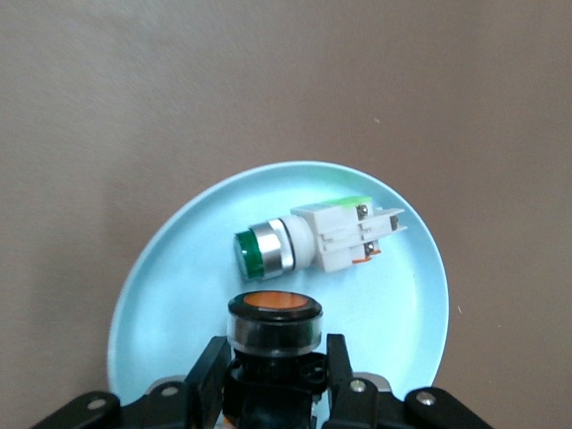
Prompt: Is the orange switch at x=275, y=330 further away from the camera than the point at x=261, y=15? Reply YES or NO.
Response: NO

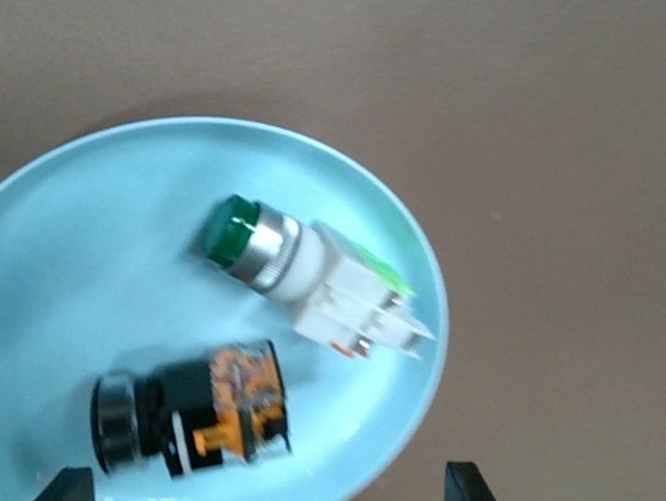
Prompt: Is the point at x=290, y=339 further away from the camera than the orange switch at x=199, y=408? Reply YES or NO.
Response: YES

